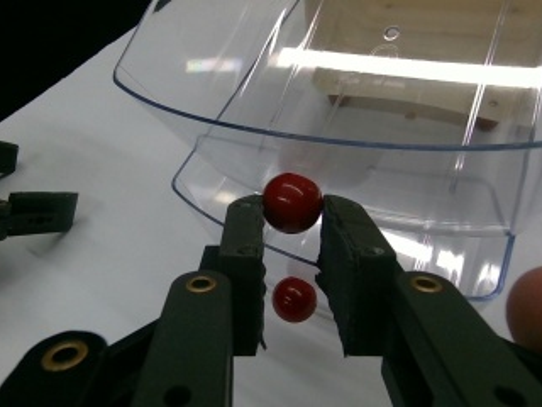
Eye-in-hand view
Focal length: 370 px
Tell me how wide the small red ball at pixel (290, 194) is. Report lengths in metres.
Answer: 0.017
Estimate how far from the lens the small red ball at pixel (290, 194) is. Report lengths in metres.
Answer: 0.101
